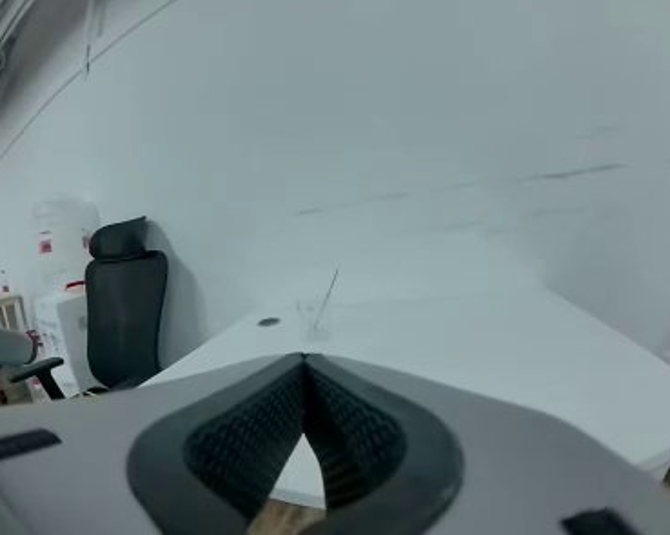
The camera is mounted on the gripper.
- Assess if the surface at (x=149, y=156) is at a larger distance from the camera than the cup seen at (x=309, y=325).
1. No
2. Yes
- 2
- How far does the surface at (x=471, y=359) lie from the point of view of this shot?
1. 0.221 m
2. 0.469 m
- 2
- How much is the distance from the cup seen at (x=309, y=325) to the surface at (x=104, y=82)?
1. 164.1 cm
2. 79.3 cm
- 1
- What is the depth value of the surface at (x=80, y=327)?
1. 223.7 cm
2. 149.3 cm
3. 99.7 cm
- 3
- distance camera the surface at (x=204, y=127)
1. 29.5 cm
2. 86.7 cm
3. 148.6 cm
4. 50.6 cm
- 2
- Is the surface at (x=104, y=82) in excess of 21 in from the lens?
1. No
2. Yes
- 2
